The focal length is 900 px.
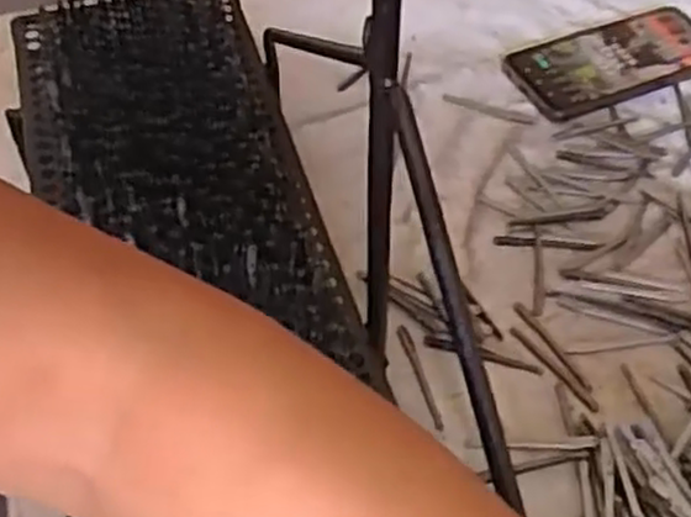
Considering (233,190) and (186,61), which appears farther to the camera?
(186,61)

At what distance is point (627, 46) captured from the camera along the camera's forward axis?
65.4cm

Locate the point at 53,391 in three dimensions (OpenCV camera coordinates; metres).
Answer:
(-0.069, 0.031, 0.221)

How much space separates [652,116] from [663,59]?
5.7 centimetres

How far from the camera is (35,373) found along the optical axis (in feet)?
0.718

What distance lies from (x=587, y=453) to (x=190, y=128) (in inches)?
10.47

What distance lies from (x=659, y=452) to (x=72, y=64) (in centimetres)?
39.0

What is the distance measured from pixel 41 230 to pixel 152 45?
1.064 feet

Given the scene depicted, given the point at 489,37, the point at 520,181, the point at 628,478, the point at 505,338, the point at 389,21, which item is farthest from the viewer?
the point at 489,37

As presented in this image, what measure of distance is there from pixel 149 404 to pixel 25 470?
0.046m

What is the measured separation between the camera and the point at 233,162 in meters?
0.470

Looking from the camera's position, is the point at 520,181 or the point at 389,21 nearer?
the point at 389,21

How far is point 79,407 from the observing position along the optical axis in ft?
0.734

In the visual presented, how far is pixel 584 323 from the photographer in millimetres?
505

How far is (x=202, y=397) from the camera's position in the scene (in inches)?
8.95

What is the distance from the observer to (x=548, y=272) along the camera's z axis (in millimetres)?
528

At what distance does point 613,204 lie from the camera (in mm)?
563

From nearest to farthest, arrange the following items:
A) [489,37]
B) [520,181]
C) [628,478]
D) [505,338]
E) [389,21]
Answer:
[389,21]
[628,478]
[505,338]
[520,181]
[489,37]

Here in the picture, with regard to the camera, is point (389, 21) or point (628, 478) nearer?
point (389, 21)

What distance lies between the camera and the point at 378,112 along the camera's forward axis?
1.029 ft

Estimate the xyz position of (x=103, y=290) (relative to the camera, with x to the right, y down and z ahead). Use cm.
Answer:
(-6.2, 0.8, 23.6)

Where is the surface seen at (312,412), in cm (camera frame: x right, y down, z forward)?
(-0.8, 3.9, 23.2)

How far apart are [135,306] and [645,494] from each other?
290mm
